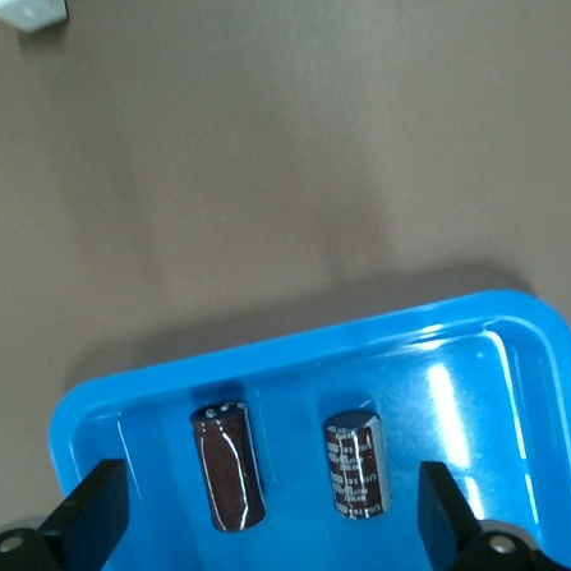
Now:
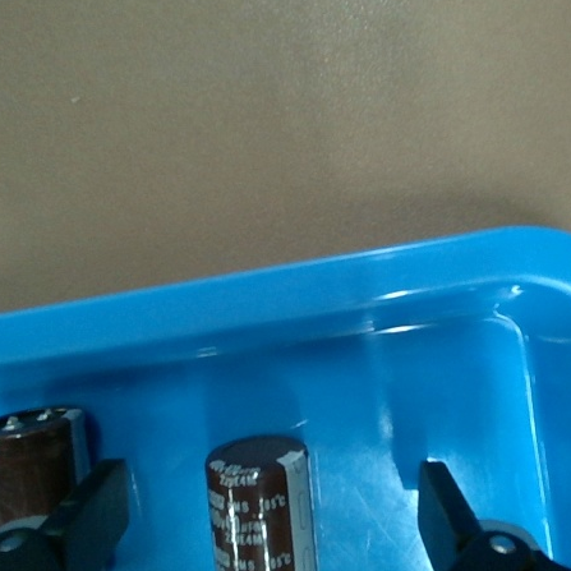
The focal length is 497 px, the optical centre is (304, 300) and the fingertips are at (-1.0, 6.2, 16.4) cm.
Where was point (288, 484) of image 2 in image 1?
[373, 436]
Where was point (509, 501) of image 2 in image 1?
[499, 441]
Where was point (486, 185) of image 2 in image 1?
[478, 255]
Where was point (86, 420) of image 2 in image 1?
[243, 408]
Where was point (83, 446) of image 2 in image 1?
[248, 423]
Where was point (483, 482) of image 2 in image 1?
[483, 431]
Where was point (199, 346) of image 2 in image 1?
[312, 364]
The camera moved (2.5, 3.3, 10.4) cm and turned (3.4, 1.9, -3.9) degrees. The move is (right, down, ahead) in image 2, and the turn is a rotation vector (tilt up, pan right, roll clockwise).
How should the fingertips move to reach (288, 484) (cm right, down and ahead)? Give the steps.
Match in image 1: (373, 436)
Lens distortion: small
Without the rotation = (373, 436) rotated by (-3.4, -1.9, 3.9) degrees = (347, 472)
Disparity in x = 347 - 288 = 59 px
Pixels from centre = 347 - 304 = 43 px
Depth = (focal length * move right - pixels from centre * move ahead) / disparity = (497 * 2.5 - 43 * 10.4) / 59 = (1242.5 - 447.2) / 59 = 795.3 / 59 = 13.5 cm
Right of the camera = (x - centre x) * depth / focal length = (288 - 304) * 13.5 / 497 = -0.4 cm
Down from the camera = (y - centre y) * depth / focal length = (484 - 300) * 13.5 / 497 = 5.0 cm
Offset = (right, down, depth) - fingertips = (-0.4, 5.0, 13.5) - (-1.0, 6.2, 16.4) = (0.6, -1.2, -2.9) cm
Is that point where the fingertips would close? maybe
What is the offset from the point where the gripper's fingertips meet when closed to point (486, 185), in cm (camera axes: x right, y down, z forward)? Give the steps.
Match in image 1: (478, 255)
Lens distortion: small
Without the rotation = (478, 255) rotated by (-3.4, -1.9, 3.9) degrees = (461, 296)
Disparity in y = 296 - 185 = 111 px
Pixels from centre = 296 - 300 = -4 px
Depth = (focal length * move down - pixels from centre * move ahead) / disparity = (497 * 3.3 - (-4) * 10.4) / 111 = (1640.1 - (-41.6)) / 111 = 1681.7 / 111 = 15.2 cm
Right of the camera = (x - centre x) * depth / focal length = (486 - 304) * 15.2 / 497 = 5.6 cm
Down from the camera = (y - centre y) * depth / focal length = (185 - 300) * 15.2 / 497 = -3.5 cm
Offset = (right, down, depth) - fingertips = (5.6, -3.5, 15.2) - (-1.0, 6.2, 16.4) = (6.6, -9.7, -1.2) cm
Is that point where the fingertips would close? no
